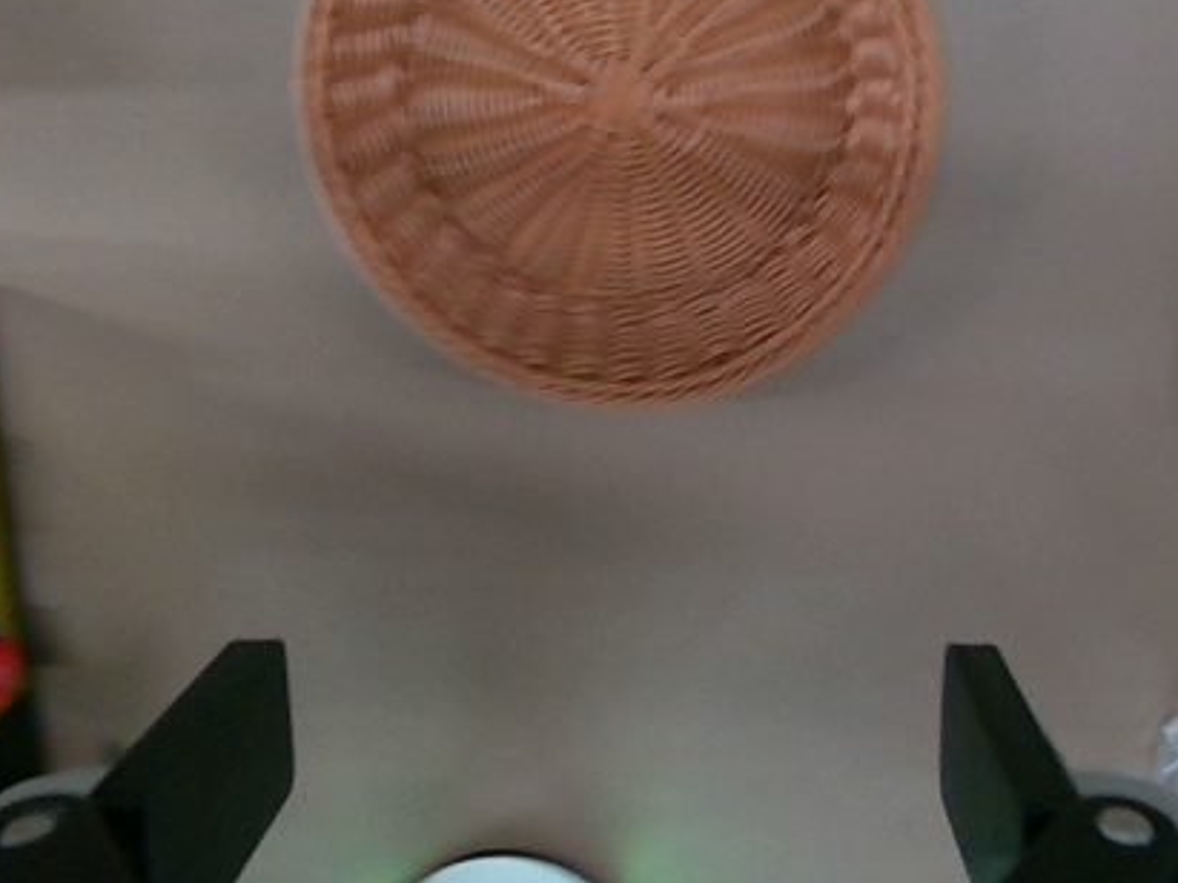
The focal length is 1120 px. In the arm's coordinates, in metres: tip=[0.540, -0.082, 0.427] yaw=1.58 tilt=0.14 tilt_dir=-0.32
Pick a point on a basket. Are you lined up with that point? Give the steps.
Basket: pixel (620, 90)
Spot straight below the gripper: (713, 169)
Gap right in the picture ≈ -0.046 m
Gap up in the picture ≈ 0.039 m
Picture right, in the arm's axes = (cos(yaw), sin(yaw)) = (cos(1.58), sin(1.58)) = (-0.009, 1.000)
Picture up, in the arm's axes = (-sin(yaw), cos(yaw)) = (-1.000, -0.009)
Move = gap right × picture right + gap up × picture up = -0.046 × (-0.009, 1.000) + 0.039 × (-1.000, -0.009) = (-0.039, -0.046) m
Goal = tip + move = (0.540, -0.082) + (-0.039, -0.046) = (0.501, -0.128) m
Distance to move = √((-0.039)² + (-0.046)²) = 0.060 m
Lined up (within 0.02 m)? 0.060 ≥ 0.02, so no
